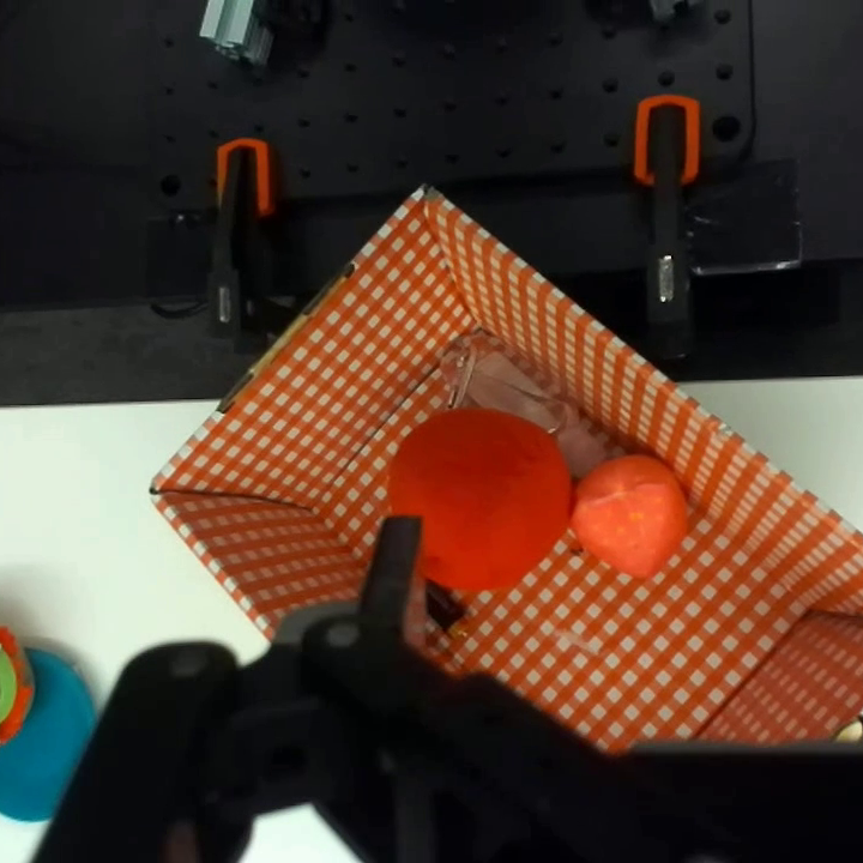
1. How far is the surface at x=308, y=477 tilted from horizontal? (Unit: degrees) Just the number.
69
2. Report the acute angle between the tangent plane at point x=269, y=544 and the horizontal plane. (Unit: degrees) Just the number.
81
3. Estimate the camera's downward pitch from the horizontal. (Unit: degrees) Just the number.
72
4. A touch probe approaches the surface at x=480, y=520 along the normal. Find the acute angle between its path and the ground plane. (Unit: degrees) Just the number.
64
